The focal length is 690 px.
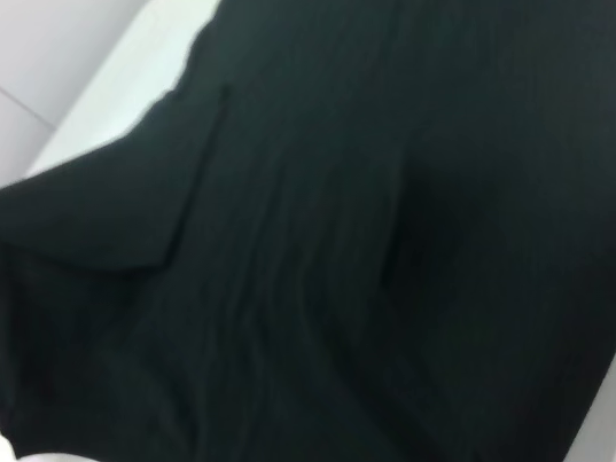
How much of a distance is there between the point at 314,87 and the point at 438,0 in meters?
0.094

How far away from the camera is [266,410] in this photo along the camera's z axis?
12.31 inches

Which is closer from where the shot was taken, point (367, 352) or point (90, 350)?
point (367, 352)

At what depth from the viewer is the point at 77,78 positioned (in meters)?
0.951

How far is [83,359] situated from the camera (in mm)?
455

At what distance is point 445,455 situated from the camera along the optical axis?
0.807 ft

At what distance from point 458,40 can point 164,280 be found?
0.756 feet

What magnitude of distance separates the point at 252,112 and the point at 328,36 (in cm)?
7.5

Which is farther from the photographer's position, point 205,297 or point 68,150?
point 68,150

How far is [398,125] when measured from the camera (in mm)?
367

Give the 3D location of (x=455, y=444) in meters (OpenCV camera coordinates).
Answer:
(0.052, 0.074, 0.246)

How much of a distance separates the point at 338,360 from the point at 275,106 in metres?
0.230

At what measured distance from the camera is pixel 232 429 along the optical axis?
321mm

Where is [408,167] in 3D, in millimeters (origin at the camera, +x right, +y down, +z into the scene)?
(49, -31, 340)

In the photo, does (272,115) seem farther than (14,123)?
No

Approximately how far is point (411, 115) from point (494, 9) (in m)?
0.071

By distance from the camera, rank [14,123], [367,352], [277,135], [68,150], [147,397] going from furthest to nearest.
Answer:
[14,123] → [68,150] → [277,135] → [147,397] → [367,352]

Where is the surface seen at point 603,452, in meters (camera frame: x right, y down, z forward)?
(0.095, 0.071, 0.227)

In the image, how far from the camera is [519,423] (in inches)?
9.55

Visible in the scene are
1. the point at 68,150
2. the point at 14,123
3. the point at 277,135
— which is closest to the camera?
the point at 277,135

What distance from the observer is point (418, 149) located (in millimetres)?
343

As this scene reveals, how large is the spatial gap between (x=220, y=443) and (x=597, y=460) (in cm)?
16.4

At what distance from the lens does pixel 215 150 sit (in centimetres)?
50.5
